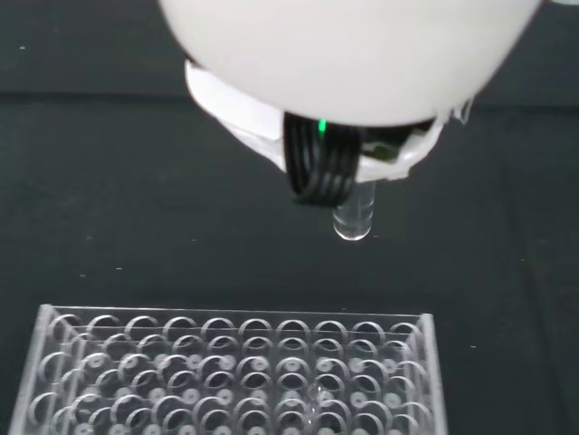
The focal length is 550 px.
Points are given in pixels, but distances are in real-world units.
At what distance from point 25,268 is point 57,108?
166 mm

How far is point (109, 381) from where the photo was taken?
1.302 feet

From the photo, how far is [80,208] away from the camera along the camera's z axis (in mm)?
471

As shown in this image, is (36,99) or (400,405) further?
(36,99)

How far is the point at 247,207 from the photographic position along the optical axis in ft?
1.57

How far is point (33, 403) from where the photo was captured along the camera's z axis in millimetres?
343

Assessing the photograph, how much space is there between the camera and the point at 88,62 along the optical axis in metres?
0.56

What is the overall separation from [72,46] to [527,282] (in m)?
0.48

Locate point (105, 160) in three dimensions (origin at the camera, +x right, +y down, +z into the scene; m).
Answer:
(-0.167, -0.051, 0.497)

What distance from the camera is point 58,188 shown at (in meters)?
0.48

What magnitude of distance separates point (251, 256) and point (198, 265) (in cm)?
4.4

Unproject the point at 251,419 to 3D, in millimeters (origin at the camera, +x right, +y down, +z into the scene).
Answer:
(-28, 140, 388)

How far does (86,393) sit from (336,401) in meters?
0.18

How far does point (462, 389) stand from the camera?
0.41 meters

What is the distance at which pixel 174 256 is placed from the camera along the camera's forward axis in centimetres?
45.3

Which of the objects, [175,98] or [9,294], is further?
[175,98]

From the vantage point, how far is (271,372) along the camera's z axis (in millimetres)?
406

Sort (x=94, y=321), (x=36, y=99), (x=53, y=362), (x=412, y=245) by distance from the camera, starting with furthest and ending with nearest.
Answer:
(x=36, y=99) > (x=412, y=245) > (x=94, y=321) > (x=53, y=362)

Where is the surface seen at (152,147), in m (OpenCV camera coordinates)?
(-0.128, -0.065, 0.507)

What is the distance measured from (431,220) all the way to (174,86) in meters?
0.28

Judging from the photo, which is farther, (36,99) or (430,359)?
(36,99)

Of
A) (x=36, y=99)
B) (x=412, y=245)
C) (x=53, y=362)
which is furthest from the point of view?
(x=36, y=99)

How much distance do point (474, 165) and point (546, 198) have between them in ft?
0.23
